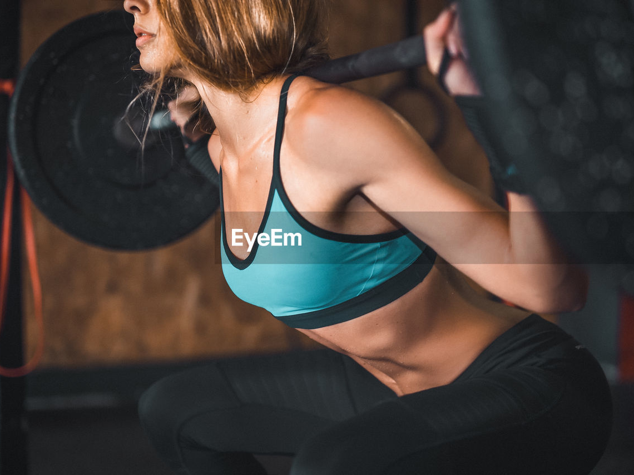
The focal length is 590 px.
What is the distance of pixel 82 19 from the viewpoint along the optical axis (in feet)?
4.13

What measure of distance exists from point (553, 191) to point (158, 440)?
0.83m

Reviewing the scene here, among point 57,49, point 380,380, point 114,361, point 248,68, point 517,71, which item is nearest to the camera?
point 517,71

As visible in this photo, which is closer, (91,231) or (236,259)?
(236,259)

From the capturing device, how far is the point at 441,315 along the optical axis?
33.2 inches

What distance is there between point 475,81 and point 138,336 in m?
2.13

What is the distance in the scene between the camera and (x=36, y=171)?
131 cm

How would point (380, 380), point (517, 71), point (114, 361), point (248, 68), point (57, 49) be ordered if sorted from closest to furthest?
1. point (517, 71)
2. point (248, 68)
3. point (380, 380)
4. point (57, 49)
5. point (114, 361)

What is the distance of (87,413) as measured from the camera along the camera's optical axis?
7.04 ft

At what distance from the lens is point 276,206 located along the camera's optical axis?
78 centimetres

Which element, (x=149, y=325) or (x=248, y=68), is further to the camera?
(x=149, y=325)

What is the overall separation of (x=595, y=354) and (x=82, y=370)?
2266 mm

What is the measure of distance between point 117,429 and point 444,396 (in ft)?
5.23

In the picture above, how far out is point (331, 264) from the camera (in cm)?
79

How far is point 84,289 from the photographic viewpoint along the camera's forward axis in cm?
236

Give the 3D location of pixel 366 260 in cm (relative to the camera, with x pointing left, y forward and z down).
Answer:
(-7, 80, 3)

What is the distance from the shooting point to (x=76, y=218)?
130 cm

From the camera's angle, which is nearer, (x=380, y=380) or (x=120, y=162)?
(x=380, y=380)

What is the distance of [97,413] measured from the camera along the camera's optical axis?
2147 millimetres

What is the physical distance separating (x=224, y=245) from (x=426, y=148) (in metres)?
0.38

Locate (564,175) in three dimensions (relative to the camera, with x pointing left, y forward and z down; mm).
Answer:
(-223, 531, -56)

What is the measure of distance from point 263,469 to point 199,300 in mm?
1437

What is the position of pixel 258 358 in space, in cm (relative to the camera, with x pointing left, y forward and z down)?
(11, 111, 23)
